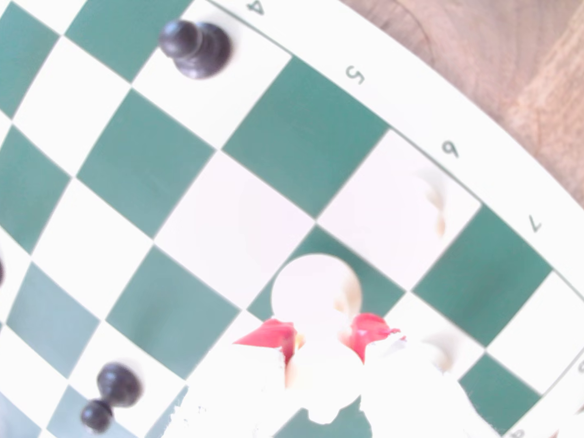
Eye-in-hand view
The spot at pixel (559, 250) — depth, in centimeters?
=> About 14.5 cm.
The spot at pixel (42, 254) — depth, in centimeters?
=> About 16.0 cm.
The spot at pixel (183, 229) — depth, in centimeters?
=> About 15.4 cm.
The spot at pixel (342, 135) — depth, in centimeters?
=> About 14.5 cm.
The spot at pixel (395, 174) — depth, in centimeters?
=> About 14.6 cm.
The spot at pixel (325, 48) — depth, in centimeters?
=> About 14.0 cm.
